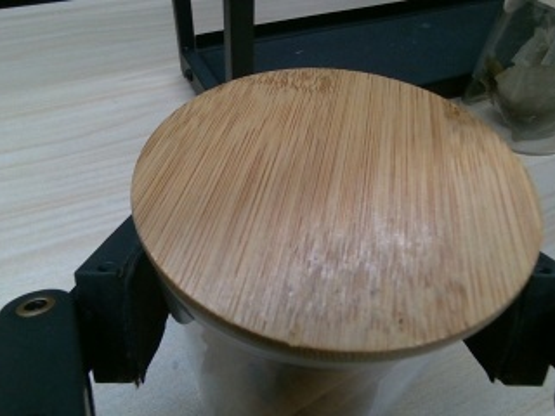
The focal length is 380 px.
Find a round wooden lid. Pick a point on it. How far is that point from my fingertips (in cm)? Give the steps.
Where the fingertips would meet: pixel (302, 229), depth ~ 11.2 cm
Round wooden lid: pixel (337, 205), depth ~ 5.2 cm
Ahead = object depth - fingertip depth = 5.2 - 11.2 = -6.0 cm
Right of the fingertips ~ -0.1 cm
Down from the fingertips ~ -0.7 cm
Straight-line distance = sqrt(ahead**2 + right**2 + down**2) = sqrt((-6.0)**2 + (-0.1)**2 + (-0.7)**2) = 6.0 cm
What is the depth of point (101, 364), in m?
0.07
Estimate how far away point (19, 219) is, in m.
0.17
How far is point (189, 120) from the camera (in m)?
0.07
